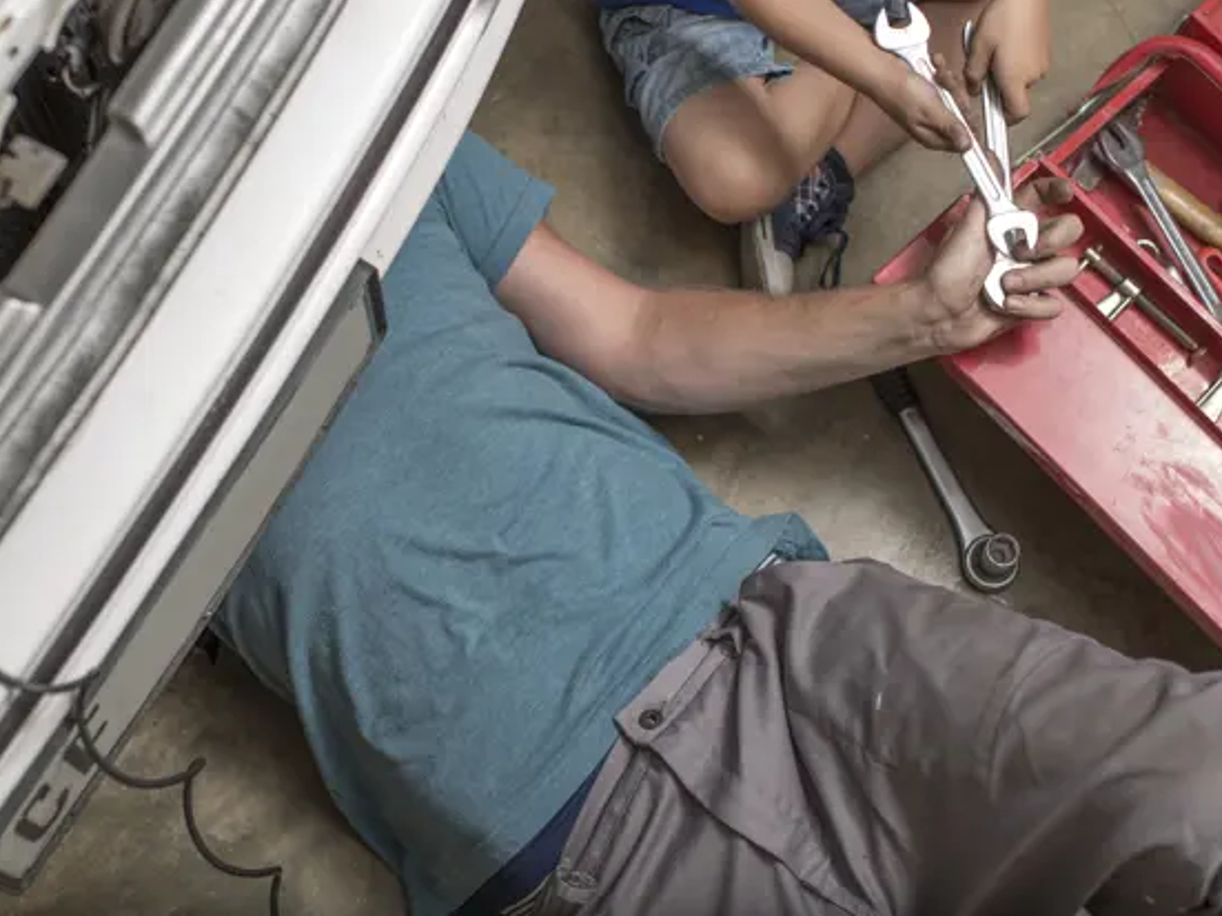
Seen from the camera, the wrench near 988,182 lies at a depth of 1.5 meters.
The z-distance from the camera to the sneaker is 1.8 meters.
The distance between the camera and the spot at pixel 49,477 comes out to 1.1 meters.
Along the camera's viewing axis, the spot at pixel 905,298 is 1.6 meters out.
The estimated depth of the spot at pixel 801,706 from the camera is 1.4 meters.
